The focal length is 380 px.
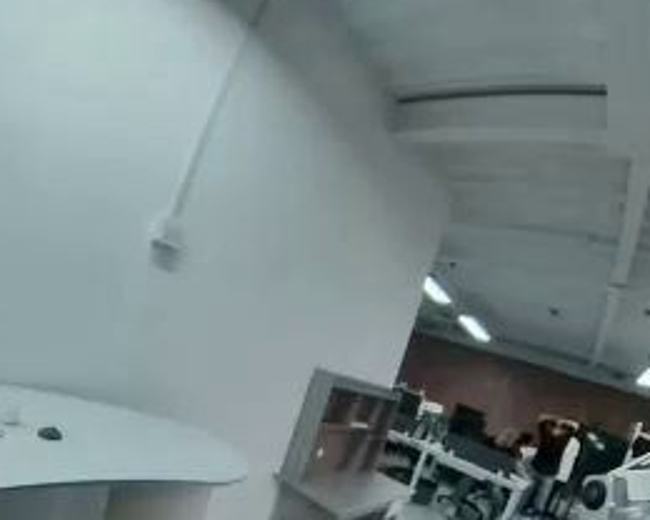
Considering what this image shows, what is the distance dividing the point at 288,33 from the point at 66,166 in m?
1.08

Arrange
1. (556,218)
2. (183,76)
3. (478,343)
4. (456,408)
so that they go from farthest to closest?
(478,343)
(456,408)
(556,218)
(183,76)

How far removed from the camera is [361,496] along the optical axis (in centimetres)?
181.9

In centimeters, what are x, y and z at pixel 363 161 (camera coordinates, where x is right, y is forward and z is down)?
(20.3, 207.3, -52.4)

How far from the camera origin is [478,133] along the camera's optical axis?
1984 mm

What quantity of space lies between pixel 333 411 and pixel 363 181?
1.24 metres

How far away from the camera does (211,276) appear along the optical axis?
1399 millimetres

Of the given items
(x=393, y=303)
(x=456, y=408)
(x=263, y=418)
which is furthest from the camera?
(x=456, y=408)

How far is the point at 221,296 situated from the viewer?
4.722 feet

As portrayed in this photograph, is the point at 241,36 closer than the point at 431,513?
Yes

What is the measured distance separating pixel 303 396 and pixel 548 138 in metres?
1.79

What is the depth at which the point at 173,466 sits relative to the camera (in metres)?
0.76

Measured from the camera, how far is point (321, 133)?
1806 mm

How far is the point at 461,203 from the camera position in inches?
121.39

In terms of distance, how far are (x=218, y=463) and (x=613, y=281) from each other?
309.8cm

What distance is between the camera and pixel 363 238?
84.08 inches

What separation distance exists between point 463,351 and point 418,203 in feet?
10.88

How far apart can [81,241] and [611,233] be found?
3166mm

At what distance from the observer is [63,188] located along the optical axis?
0.99m

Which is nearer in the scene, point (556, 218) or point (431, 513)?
point (556, 218)

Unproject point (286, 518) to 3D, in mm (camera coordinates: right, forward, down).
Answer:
(-194, 1653, 1341)

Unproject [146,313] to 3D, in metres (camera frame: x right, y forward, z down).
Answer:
(-0.604, 1.200, 0.159)

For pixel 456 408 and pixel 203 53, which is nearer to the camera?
pixel 203 53
